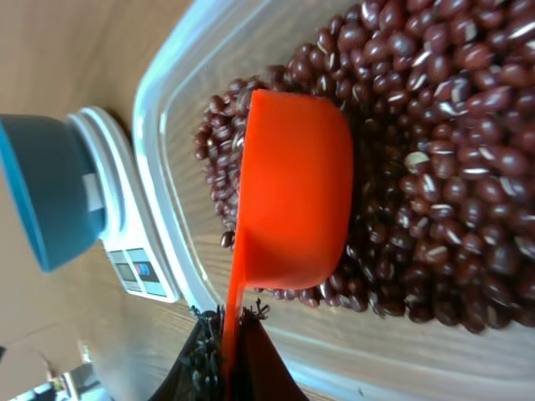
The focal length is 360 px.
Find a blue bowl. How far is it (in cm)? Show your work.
Location: (46, 163)
Endpoints: (30, 116), (78, 254)
Size in the image = √((78 - 30)² + (254 - 116)²) = 146 px
Physical size ≈ 13.6 cm
Distance from the camera = focal length · physical size / size in the image = 360 · 13.6 / 146 = 33.5 cm
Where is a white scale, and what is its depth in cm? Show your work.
Location: (127, 235)
Endpoints: (88, 106), (149, 297)
Size in the image = √((149 - 88)² + (297 - 106)²) = 201 px
Physical size ≈ 21.4 cm
Distance from the camera = focal length · physical size / size in the image = 360 · 21.4 / 201 = 38.3 cm
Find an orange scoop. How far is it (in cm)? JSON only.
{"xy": [297, 166], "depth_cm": 9.5}
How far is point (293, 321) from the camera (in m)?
0.229
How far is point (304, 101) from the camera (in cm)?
10.4
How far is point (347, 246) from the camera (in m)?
0.123
